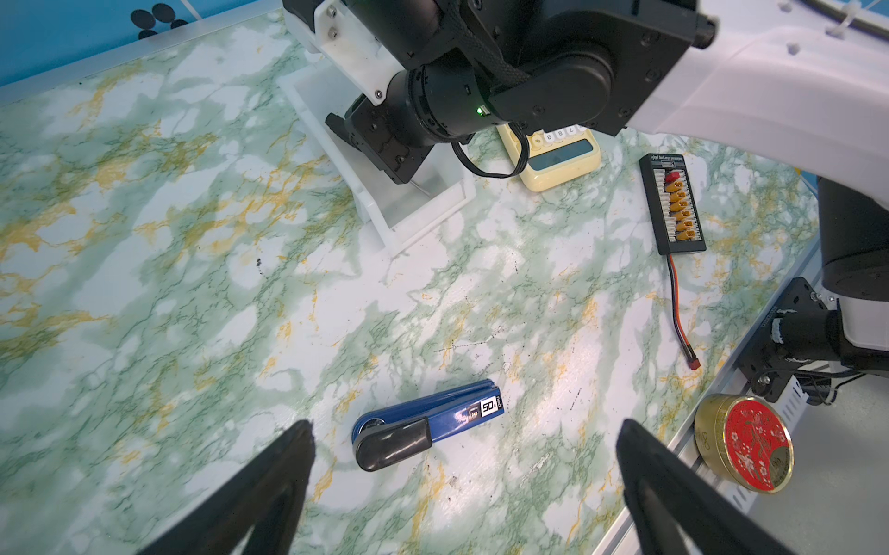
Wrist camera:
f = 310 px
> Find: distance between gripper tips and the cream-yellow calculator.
39.6 cm
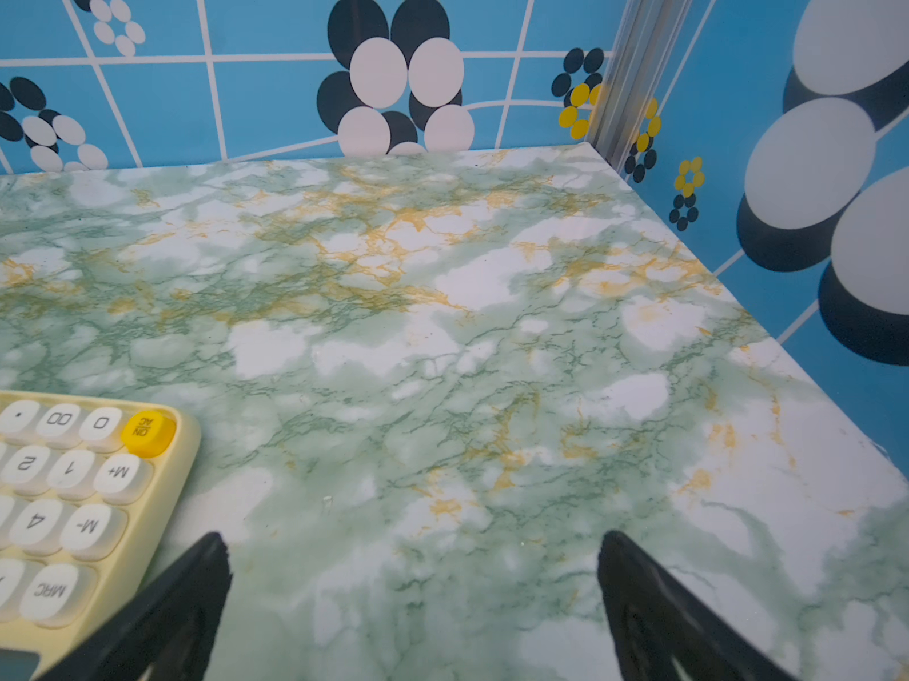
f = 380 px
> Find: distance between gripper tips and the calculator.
15.2 cm
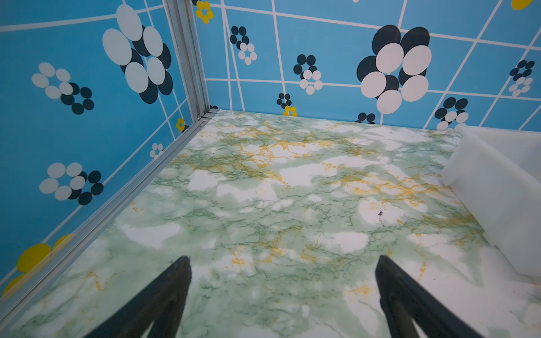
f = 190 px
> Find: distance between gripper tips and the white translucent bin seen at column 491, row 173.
27.9 cm
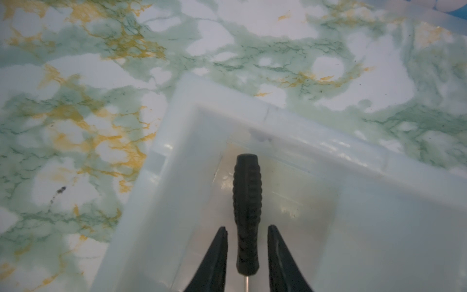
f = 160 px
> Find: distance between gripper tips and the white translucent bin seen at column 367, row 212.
10.6 cm
